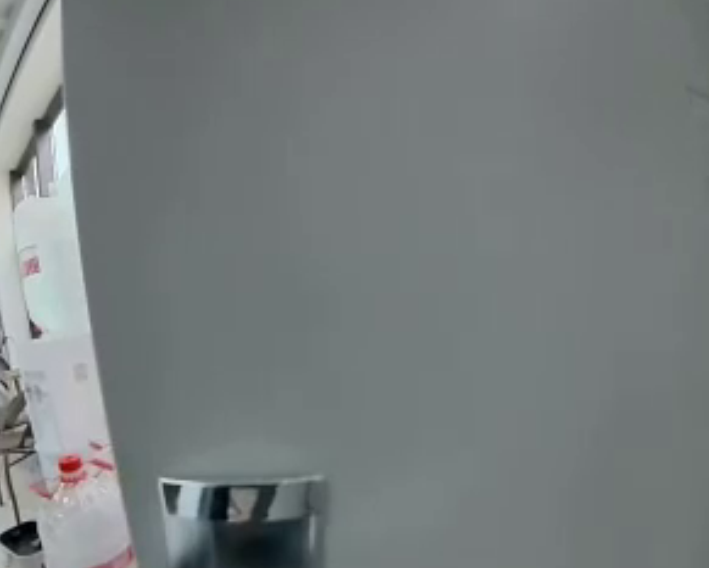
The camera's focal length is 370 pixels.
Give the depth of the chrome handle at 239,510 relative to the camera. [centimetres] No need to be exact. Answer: 8
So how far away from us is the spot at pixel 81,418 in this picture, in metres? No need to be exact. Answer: 0.92
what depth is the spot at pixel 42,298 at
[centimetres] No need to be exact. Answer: 96
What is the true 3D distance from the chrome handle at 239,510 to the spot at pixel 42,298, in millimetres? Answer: 1320
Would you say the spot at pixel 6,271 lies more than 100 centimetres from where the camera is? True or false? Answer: true
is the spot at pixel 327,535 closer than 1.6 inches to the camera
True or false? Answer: false
